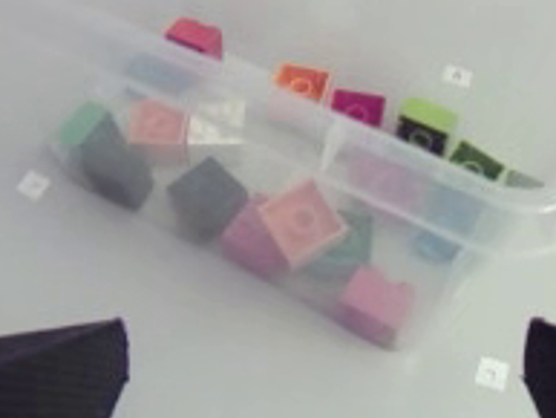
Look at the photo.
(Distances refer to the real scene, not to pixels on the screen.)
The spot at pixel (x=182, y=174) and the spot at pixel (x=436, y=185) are 14.2 cm apart.
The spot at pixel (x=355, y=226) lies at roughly 23.0 cm from the camera.
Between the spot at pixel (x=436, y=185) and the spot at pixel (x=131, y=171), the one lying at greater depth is the spot at pixel (x=131, y=171).
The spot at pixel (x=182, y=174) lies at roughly 28.0 cm from the camera.
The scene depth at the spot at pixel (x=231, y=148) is 23.0 cm.
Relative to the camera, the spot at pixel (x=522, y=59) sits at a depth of 31.5 cm.
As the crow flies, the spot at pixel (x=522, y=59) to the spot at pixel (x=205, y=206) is 17.7 cm.
